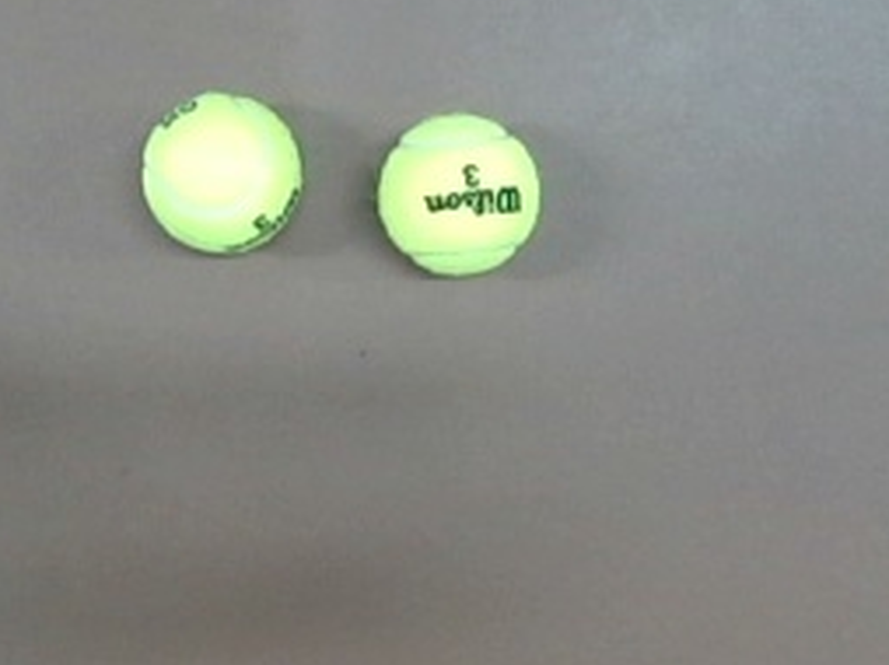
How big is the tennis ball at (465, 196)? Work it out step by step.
Real size ≈ 6.5 cm
Edges: (379, 196), (537, 196)
Size in the image = 537 - 379 = 158 px
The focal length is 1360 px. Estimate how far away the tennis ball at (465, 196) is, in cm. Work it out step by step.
Depth = focal length · real size / size in the image = 1360 · 6.5 / 158 = 55.9 cm
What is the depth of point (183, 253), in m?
0.625
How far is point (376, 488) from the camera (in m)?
0.643
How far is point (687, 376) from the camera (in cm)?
62.6
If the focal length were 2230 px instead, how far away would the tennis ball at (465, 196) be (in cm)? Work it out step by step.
Depth = focal length · real size / size in the image = 2230 · 6.5 / 158 = 91.7 cm
